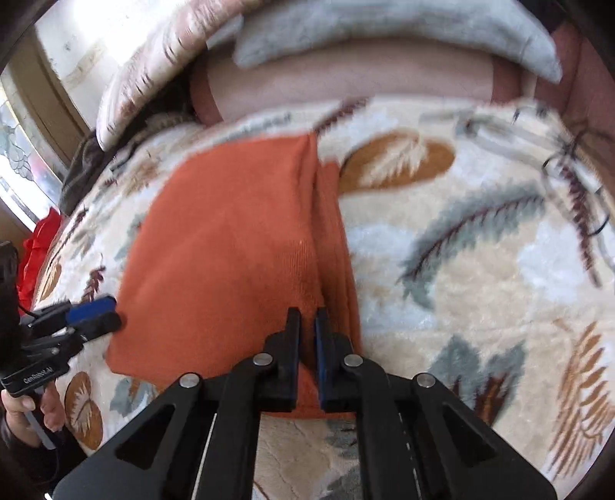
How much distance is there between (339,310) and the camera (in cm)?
14.8

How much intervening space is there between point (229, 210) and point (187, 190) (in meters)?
0.087

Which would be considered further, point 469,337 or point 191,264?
point 191,264

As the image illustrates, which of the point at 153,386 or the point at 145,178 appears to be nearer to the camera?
the point at 153,386

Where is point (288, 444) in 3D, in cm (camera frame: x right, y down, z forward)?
(-1.1, 12.9, 12.1)

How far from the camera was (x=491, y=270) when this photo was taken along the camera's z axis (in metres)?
0.153

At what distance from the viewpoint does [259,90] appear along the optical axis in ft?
1.356

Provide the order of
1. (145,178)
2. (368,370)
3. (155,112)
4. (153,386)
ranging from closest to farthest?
(368,370) < (153,386) < (145,178) < (155,112)

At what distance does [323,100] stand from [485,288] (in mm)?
446

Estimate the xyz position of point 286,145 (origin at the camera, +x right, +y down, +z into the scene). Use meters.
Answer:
(-0.021, -0.119, 0.243)

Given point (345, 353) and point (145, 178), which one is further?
point (145, 178)

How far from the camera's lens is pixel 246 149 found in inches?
10.26

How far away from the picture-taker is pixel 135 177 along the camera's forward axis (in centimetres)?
40.6

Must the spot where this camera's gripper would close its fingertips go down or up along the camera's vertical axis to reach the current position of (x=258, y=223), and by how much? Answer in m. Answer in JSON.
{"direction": "up", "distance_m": 0.060}

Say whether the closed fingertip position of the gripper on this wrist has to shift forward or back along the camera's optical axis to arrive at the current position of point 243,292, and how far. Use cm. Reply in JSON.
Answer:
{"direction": "forward", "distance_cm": 2.3}

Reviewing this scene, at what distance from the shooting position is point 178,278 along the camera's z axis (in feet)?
0.559

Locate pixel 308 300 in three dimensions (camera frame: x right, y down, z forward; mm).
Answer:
(2, 27, 137)

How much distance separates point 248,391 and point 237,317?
87 mm

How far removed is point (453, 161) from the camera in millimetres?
222

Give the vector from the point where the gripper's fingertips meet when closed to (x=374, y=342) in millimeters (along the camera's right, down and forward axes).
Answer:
(46, 25, 19)

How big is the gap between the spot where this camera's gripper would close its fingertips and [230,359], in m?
0.055

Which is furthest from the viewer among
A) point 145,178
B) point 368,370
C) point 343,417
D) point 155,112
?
point 155,112

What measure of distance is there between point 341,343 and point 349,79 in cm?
47.3

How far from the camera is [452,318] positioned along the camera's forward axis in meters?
0.144

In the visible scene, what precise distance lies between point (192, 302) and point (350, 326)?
0.112 m

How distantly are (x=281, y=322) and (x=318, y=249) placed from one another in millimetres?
60

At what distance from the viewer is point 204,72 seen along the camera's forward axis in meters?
0.400
